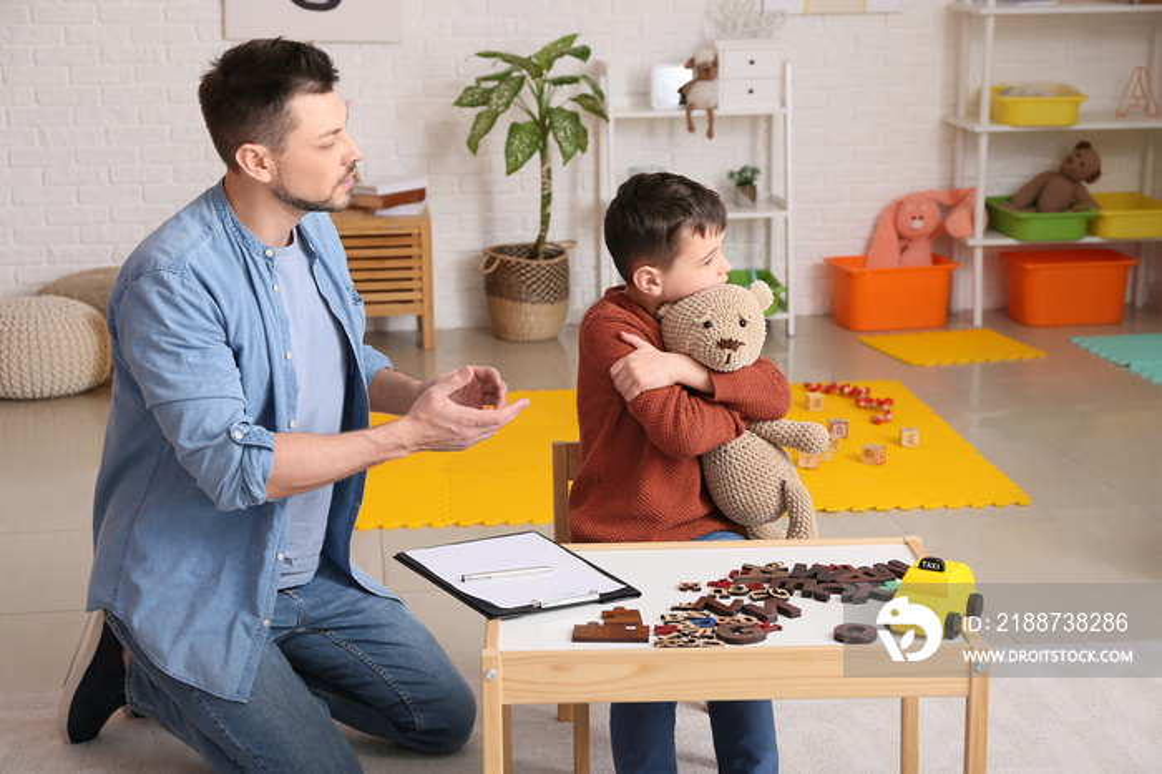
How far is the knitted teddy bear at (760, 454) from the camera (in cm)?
204.5
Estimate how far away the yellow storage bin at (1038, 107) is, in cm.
489.5
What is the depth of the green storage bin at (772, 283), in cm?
518.0
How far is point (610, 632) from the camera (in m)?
1.534
